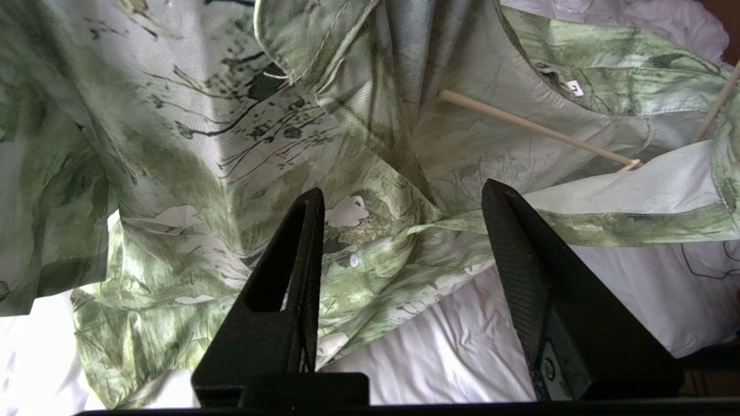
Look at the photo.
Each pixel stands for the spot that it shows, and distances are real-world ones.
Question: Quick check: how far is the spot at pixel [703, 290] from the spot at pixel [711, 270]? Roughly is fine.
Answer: 82 mm

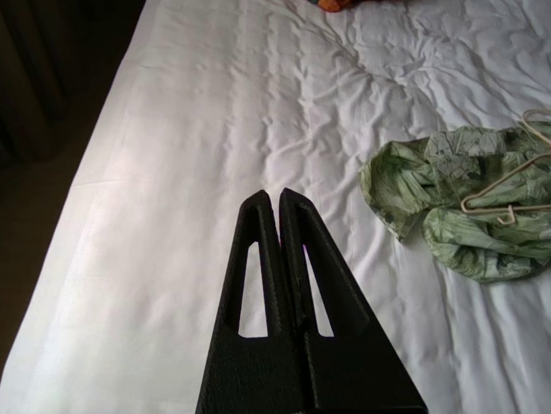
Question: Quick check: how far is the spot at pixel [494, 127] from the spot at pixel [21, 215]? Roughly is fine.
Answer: 1306 mm

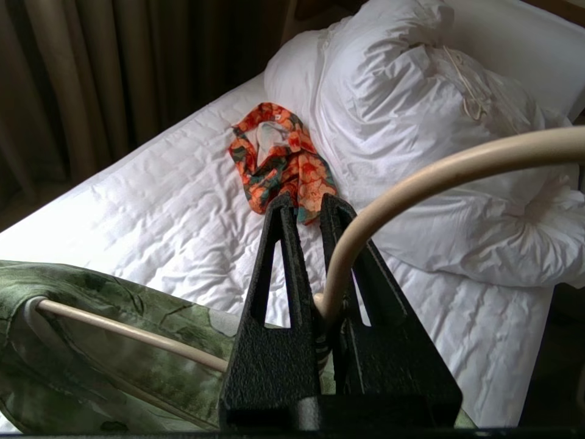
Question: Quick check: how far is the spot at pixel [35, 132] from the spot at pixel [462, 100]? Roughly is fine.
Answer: 1721 mm

